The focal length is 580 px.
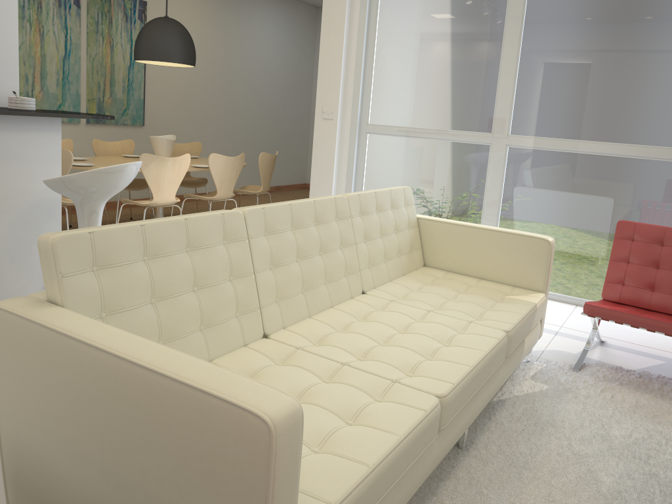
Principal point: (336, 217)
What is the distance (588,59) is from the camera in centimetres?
435

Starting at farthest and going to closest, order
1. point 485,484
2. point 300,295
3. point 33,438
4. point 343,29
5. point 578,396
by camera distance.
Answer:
point 343,29, point 578,396, point 300,295, point 485,484, point 33,438

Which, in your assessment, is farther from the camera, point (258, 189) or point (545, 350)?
point (258, 189)

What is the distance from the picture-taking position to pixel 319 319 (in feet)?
8.07

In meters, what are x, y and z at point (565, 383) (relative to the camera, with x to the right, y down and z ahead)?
(1.22, 0.88, 3.08)

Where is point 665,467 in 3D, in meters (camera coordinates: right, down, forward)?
(1.33, 1.01, 2.35)

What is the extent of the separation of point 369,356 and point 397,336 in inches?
9.6

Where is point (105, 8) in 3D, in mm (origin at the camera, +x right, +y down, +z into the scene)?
(-2619, -2385, 6615)

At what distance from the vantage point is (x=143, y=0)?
277 inches

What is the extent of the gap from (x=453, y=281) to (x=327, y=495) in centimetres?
205

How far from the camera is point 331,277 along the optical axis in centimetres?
267

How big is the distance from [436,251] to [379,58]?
7.86 ft

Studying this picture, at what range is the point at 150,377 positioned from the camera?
124cm

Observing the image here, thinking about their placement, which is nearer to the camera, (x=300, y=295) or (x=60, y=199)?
(x=300, y=295)

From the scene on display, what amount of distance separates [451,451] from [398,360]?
20.9 inches

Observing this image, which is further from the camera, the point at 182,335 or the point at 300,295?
the point at 300,295

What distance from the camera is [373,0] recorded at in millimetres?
5197

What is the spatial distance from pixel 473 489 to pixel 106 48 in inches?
248

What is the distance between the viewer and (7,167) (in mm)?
2835

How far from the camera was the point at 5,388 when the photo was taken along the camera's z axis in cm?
155

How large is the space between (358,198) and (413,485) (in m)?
1.52

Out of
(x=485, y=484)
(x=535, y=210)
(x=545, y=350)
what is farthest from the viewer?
(x=535, y=210)

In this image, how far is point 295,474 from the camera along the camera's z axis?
115 centimetres
